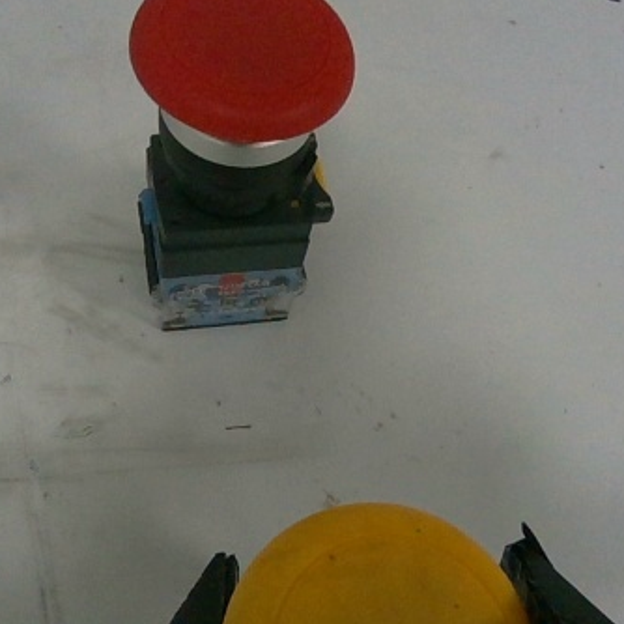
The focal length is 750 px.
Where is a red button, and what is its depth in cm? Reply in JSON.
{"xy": [238, 49], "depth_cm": 12.7}
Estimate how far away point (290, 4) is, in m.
0.132
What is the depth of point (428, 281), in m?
0.203
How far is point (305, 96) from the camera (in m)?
0.125
